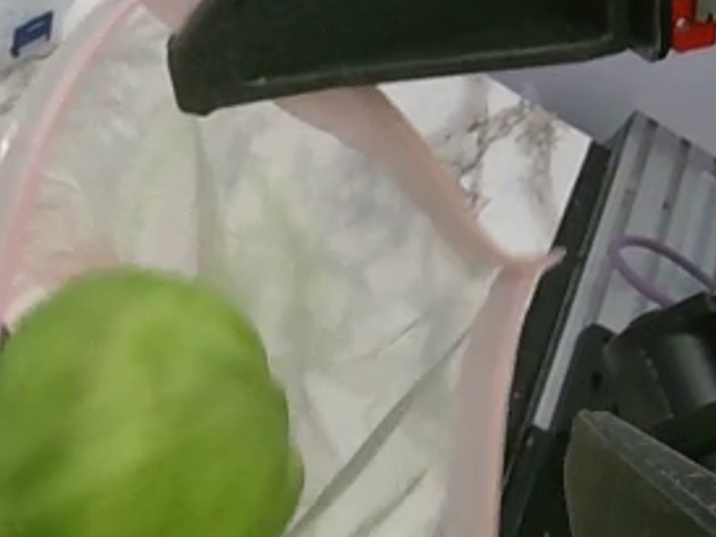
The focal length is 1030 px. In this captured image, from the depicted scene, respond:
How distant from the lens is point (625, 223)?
2.363 feet

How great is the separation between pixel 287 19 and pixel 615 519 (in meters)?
0.106

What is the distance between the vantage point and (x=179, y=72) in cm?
18.8

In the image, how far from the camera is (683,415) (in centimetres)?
47.8

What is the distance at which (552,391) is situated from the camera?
0.618 meters

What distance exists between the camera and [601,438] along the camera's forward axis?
0.133m

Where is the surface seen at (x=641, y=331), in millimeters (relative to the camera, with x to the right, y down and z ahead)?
(136, 31, 504)

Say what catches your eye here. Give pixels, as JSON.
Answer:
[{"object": "round green food", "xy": [137, 441]}]

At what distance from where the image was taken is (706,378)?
475 mm

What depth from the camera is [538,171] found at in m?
0.723

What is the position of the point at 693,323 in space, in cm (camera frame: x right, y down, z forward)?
(15.5, 2.6, 48.5)

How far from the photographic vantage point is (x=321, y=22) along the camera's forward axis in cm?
18.6
